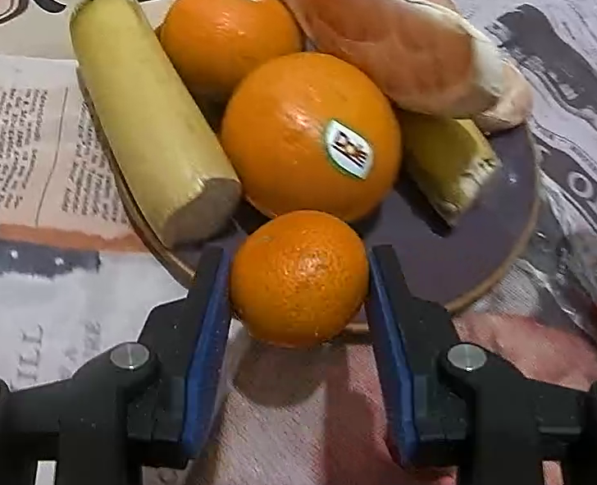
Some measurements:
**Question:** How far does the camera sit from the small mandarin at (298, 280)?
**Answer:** 108 mm.

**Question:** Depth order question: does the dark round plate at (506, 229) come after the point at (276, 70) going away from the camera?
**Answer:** Yes.

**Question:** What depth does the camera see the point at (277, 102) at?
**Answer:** 161 mm.

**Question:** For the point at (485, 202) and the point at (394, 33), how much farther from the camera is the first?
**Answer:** 48 mm.

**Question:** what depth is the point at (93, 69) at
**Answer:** 173 mm.

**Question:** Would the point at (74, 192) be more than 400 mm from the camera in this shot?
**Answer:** No.

